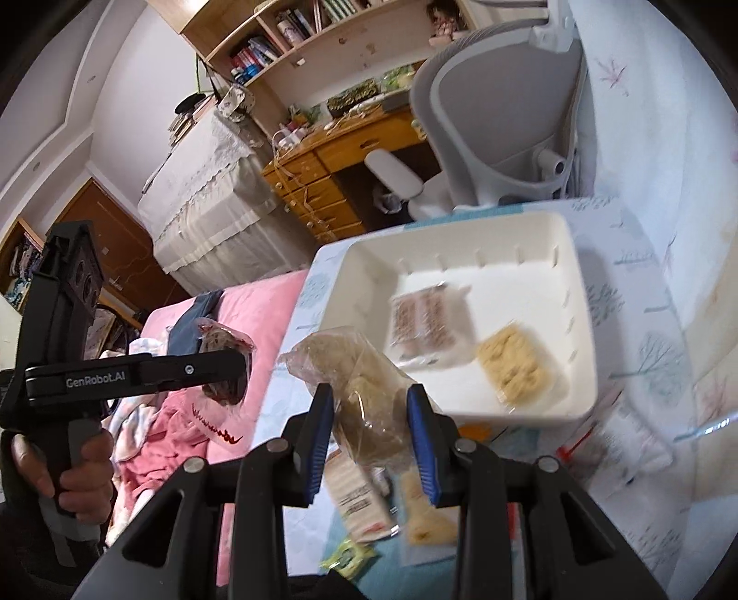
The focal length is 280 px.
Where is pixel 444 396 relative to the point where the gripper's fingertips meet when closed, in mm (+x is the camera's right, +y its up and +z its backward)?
(91, -58, -198)

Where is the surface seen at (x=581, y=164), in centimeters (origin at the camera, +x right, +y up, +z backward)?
(54.0, 39.3, -48.4)

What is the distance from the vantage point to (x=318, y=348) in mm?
135

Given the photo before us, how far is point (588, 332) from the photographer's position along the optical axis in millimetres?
198

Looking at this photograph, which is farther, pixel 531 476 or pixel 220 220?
pixel 220 220

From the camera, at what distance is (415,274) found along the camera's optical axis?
453mm

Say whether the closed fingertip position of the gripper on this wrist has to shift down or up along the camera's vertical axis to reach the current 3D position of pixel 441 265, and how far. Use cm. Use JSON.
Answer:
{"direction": "up", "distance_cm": 11.8}

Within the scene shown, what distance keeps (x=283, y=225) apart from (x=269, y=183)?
0.852ft

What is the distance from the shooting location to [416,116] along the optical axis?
357mm

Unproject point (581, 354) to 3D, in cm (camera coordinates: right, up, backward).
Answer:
(21.1, -3.5, -22.1)

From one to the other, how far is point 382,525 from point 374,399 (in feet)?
0.822

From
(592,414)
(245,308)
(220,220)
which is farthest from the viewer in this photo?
(220,220)

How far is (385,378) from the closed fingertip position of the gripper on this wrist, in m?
0.017

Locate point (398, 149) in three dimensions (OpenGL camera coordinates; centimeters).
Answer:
(12.3, 70.0, -101.5)

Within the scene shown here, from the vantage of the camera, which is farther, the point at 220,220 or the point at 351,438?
the point at 220,220

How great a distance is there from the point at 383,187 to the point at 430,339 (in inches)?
55.97

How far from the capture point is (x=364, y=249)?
437mm

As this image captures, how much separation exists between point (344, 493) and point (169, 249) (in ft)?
7.745

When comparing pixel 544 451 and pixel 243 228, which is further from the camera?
pixel 243 228

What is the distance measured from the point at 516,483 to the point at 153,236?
286.4 cm

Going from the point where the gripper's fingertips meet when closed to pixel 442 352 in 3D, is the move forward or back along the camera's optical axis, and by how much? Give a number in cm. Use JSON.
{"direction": "forward", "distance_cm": 20.2}

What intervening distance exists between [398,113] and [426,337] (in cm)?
95.8

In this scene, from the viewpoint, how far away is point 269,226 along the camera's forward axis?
4.757 feet

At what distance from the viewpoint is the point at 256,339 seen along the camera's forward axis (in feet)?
2.677

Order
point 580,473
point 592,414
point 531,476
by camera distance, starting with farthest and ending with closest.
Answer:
1. point 592,414
2. point 580,473
3. point 531,476

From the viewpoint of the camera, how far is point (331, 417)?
0.350ft

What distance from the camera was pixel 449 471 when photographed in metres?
0.070
